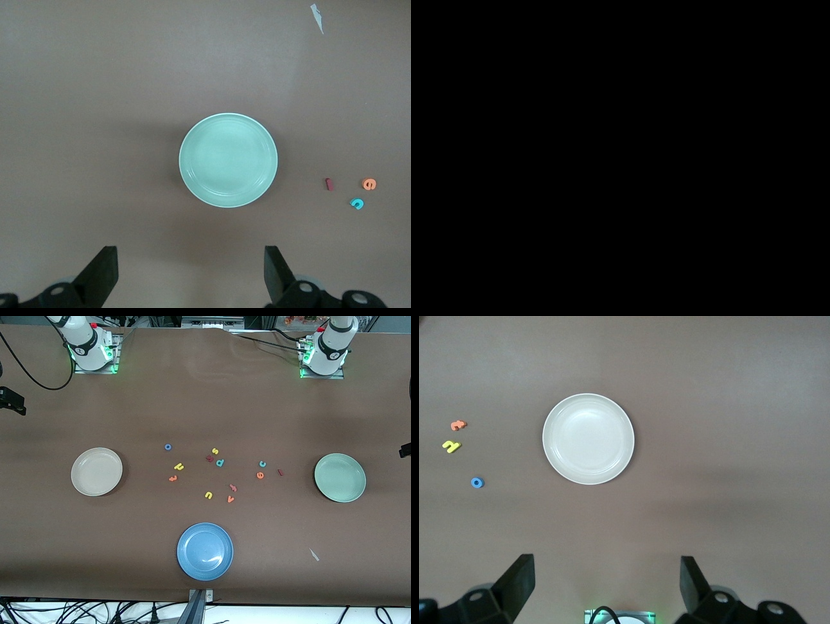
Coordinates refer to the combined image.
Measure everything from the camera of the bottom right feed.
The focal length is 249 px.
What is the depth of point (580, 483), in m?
0.589
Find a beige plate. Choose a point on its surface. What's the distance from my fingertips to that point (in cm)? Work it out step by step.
Where the fingertips would meet: pixel (609, 561), depth ≈ 16.4 cm
Beige plate: pixel (588, 438), depth ≈ 55.8 cm
Forward = object depth − fingertip depth = 55.8 − 16.4 = 39.4 cm
Right of the fingertips ≈ -7.4 cm
Down from the fingertips ≈ -13.2 cm
Total distance = √(forward² + right² + down²) = √(39.4² + (-7.4)² + (-13.2)²) = 42.2 cm
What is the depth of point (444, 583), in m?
0.656
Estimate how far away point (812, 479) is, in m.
0.589
